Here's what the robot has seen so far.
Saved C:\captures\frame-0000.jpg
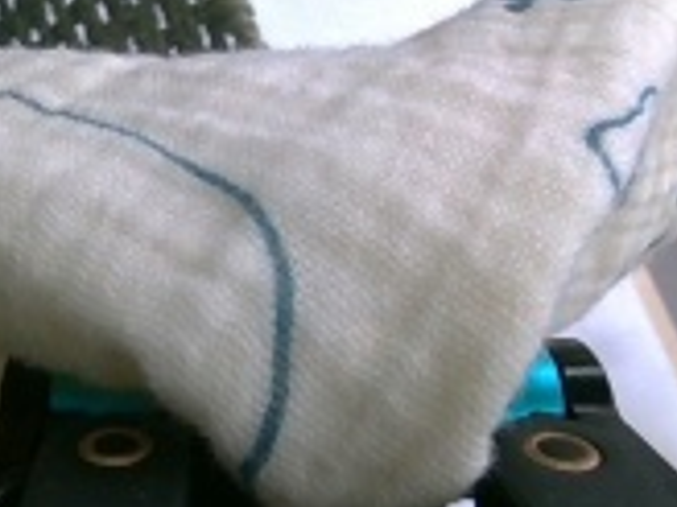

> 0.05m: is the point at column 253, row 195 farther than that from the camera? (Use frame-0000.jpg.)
yes
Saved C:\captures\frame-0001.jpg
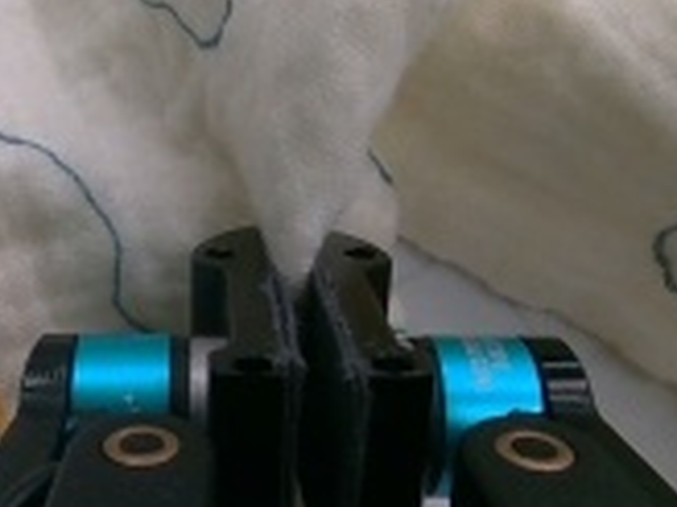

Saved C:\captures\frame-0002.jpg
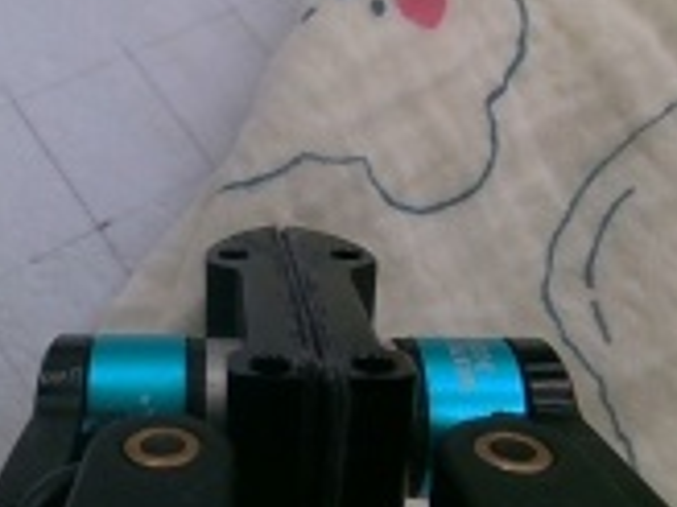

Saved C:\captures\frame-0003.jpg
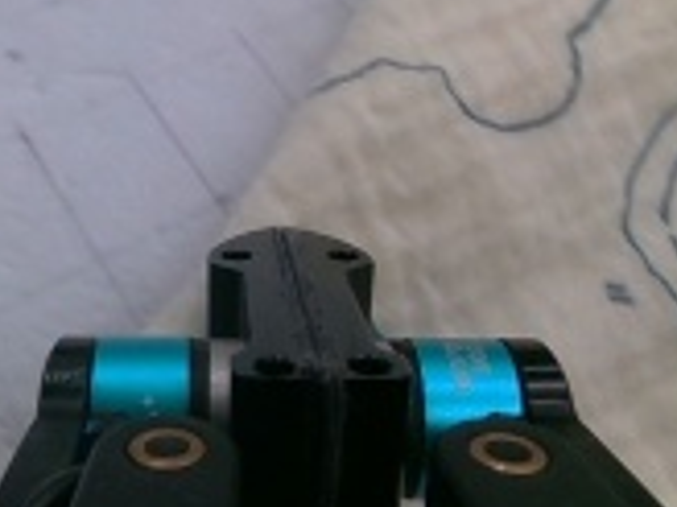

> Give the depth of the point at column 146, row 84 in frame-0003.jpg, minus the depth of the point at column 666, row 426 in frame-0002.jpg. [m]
0.024m
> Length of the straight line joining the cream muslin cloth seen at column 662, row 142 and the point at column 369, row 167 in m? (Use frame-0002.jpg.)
~0.048m
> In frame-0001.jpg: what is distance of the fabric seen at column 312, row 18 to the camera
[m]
~0.092m
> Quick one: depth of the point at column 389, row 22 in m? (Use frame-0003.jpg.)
~0.154m
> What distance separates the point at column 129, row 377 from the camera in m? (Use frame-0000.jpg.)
~0.075m
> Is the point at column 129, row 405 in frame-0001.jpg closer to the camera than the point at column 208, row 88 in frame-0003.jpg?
yes
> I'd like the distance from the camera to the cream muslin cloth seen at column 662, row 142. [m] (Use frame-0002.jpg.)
~0.141m
